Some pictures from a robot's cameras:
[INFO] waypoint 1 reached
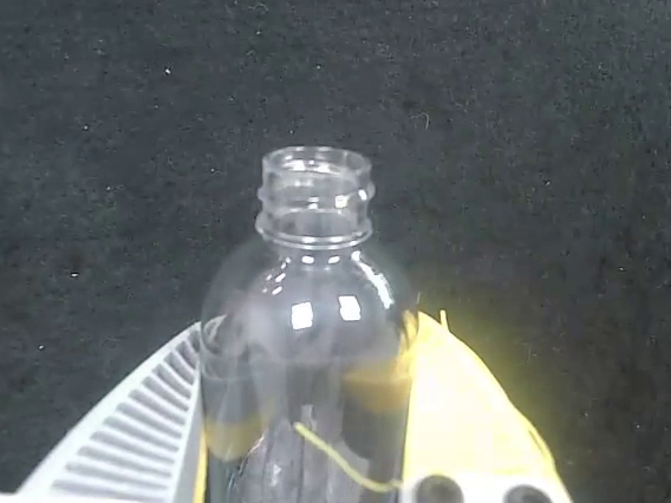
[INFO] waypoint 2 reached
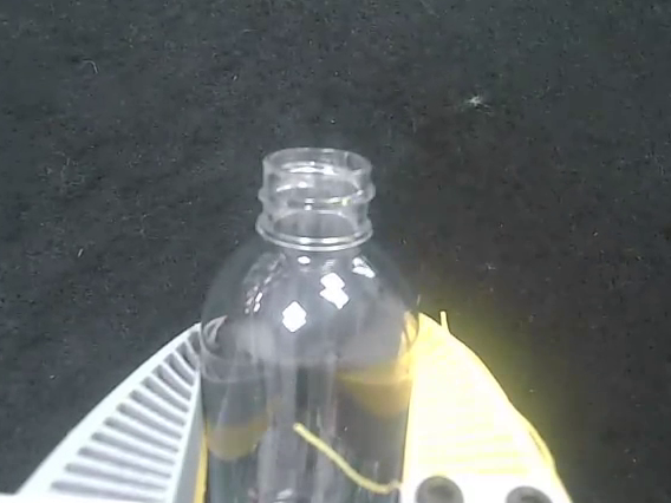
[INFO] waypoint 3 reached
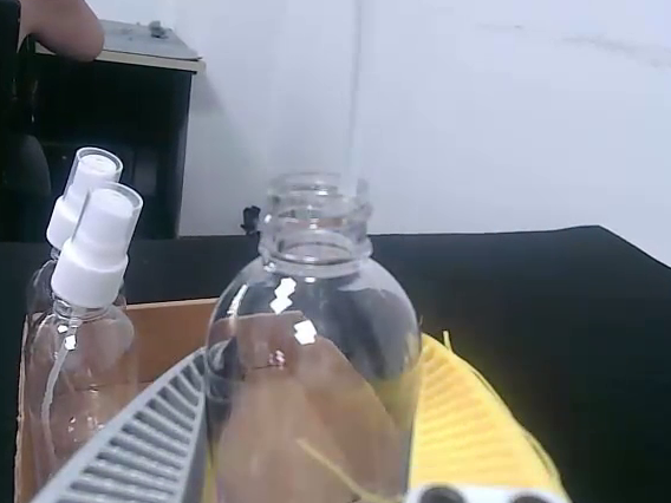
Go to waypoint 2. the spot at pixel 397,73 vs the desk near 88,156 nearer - the desk near 88,156
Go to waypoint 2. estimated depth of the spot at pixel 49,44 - 22.2 cm
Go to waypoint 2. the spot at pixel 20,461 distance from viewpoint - 16.2 cm
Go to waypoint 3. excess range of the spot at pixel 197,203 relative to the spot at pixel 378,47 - 59.4 cm
